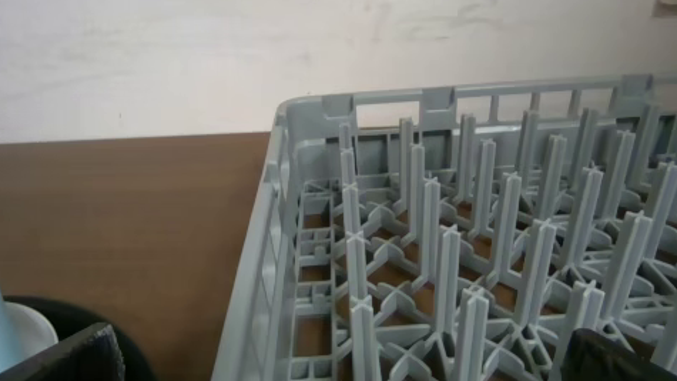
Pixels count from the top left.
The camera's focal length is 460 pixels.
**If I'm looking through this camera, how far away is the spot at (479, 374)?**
About 9.3 in

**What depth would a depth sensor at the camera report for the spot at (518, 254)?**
About 13.8 in

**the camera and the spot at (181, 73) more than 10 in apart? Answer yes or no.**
Yes

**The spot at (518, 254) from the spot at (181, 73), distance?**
About 18.4 in

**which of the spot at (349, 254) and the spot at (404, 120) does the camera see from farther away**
The spot at (404, 120)

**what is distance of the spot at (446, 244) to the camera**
About 10.1 in

